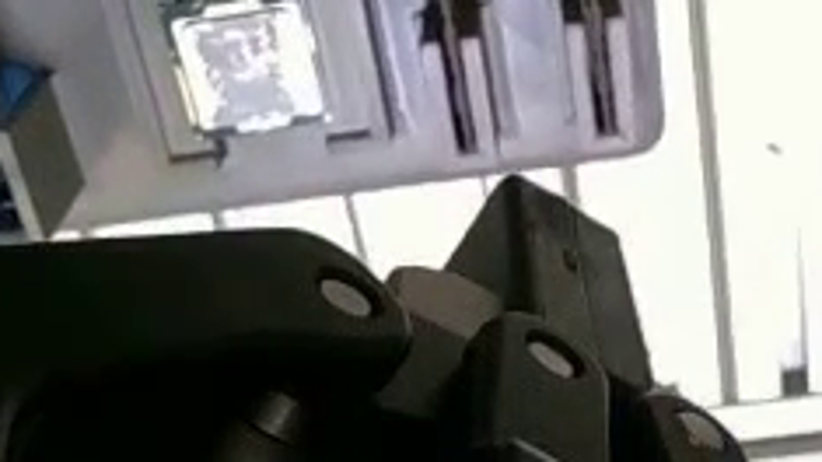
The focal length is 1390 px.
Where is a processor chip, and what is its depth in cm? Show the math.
Location: (250, 61)
Edges: (178, 74), (316, 51)
Apparent span = √((316 - 178)² + (74 - 51)²) = 140 px
Actual span ≈ 3.7 cm
Distance from the camera = focal length · actual span / apparent span = 1390 · 3.7 / 140 = 36.7 cm
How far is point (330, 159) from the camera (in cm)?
37.8
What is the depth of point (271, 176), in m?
0.381
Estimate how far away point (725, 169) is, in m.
0.388
